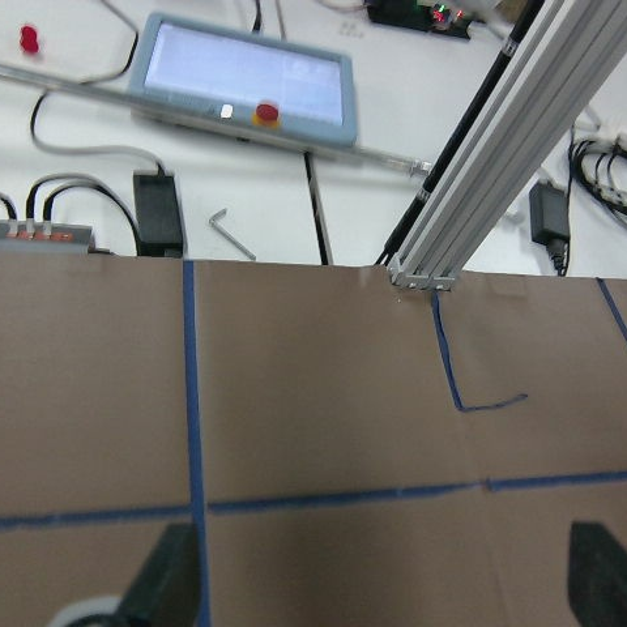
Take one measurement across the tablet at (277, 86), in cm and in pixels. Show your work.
Real span: about 29.2 cm
Edges: (136, 56), (354, 103)
Apparent span = sqrt((354 - 136)^2 + (103 - 56)^2) = 223 px
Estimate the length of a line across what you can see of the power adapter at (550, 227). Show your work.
Real span: about 5.0 cm
Edges: (532, 229), (569, 226)
Apparent span = sqrt((569 - 532)^2 + (229 - 226)^2) = 37 px
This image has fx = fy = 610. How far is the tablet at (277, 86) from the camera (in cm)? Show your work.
Depth = focal length * real span / apparent span = 610 * 29.2 / 223 = 79.9 cm
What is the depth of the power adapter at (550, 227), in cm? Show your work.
Depth = focal length * real span / apparent span = 610 * 5.0 / 37 = 82.4 cm
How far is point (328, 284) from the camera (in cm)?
60.5
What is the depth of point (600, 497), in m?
0.57
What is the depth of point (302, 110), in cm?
80.9
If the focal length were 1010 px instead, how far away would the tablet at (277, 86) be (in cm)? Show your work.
Depth = focal length * real span / apparent span = 1010 * 29.2 / 223 = 132.3 cm
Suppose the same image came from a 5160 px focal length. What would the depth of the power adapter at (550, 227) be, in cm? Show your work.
Depth = focal length * real span / apparent span = 5160 * 5.0 / 37 = 697.3 cm
